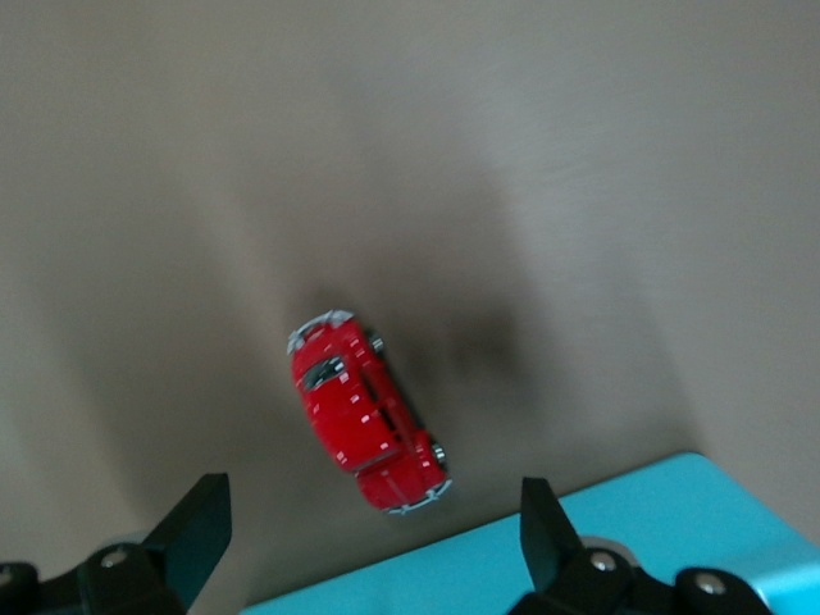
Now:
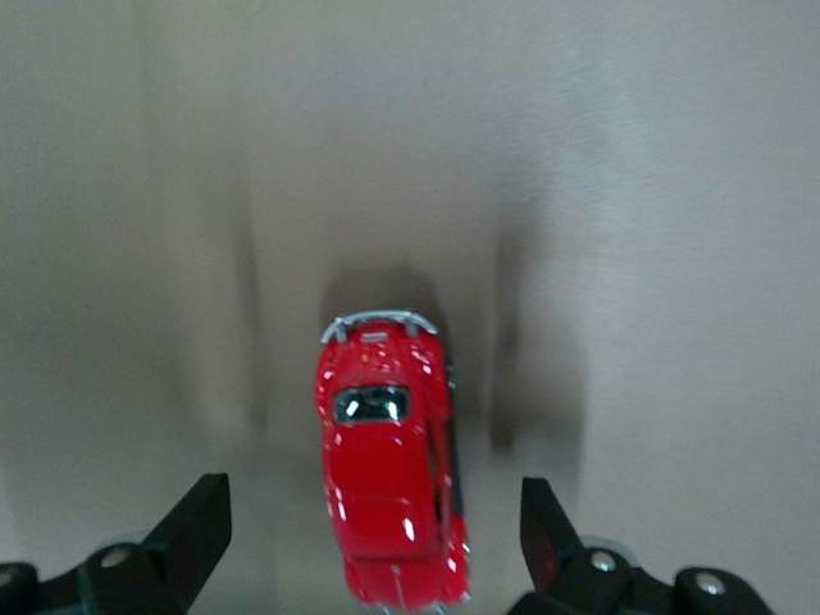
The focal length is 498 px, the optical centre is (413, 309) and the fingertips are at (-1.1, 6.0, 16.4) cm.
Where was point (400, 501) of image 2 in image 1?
[360, 424]
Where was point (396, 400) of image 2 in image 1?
[336, 365]
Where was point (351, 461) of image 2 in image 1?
[323, 411]
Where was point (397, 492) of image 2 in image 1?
[356, 421]
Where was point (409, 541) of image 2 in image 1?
[381, 450]
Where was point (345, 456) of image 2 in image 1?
[319, 409]
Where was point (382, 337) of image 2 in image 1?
[319, 333]
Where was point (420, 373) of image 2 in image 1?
[345, 346]
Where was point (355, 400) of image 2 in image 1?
[312, 375]
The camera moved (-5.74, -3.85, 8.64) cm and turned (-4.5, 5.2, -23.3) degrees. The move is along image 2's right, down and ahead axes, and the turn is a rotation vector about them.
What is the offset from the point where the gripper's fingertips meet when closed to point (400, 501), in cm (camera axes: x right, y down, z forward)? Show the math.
Same point in image 1: (360, 424)
Lens distortion: small
With the camera's turn undone = (360, 424) rotated by (4.5, -5.2, 23.3) degrees = (282, 347)
Parallax in y = 347 − 501 = -154 px
Pixels from centre = 347 − 309 = 38 px
Depth = (focal length × move down − pixels from centre × move ahead) / parallax = (498 × (-3.85) − 38 × 8.64) / (-154) = (-1917.3 − 328.32) / (-154) = -2245.62 / (-154) = 14.6 cm
Right of the camera = (x − centre x) × depth / focal length = (400 − 413) × 14.6 / 498 = -0.4 cm
Down from the camera = (y − centre y) × depth / focal length = (501 − 309) × 14.6 / 498 = 5.6 cm
From the fingertips = (right, down, depth) − fingertips = (-0.4, 5.6, 14.6) − (-1.1, 6.0, 16.4) = (0.7, -0.4, -1.8) cm
Between the fingers? yes
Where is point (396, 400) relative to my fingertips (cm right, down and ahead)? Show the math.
Same point in image 1: (336, 365)
Lens distortion: small
With the camera's turn undone = (336, 365) rotated by (4.5, -5.2, 23.3) degrees = (282, 283)
Parallax in y = 283 − 400 = -117 px
Pixels from centre = 283 − 309 = -26 px
Depth = (focal length × move down − pixels from centre × move ahead) / parallax = (498 × (-3.85) − (-26) × 8.64) / (-117) = (-1917.3 − (-224.64)) / (-117) = -1692.66 / (-117) = 14.5 cm
Right of the camera = (x − centre x) × depth / focal length = (396 − 413) × 14.5 / 498 = -0.5 cm
Down from the camera = (y − centre y) × depth / focal length = (400 − 309) × 14.5 / 498 = 2.6 cm
From the fingertips = (right, down, depth) − fingertips = (-0.5, 2.6, 14.5) − (-1.1, 6.0, 16.4) = (0.6, -3.4, -1.9) cm
Between the fingers? no
